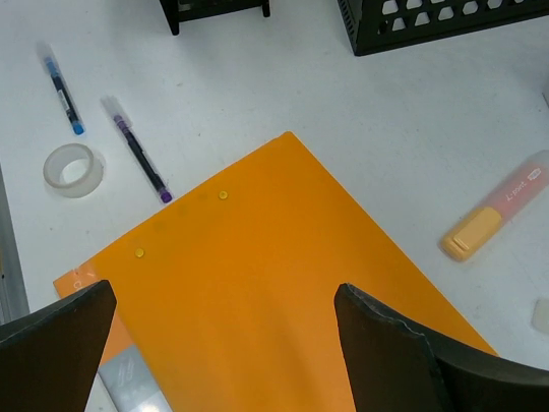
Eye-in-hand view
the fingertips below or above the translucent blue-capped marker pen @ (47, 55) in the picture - below
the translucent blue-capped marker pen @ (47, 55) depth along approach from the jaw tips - 37.2 cm
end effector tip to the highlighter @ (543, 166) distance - 31.1 cm
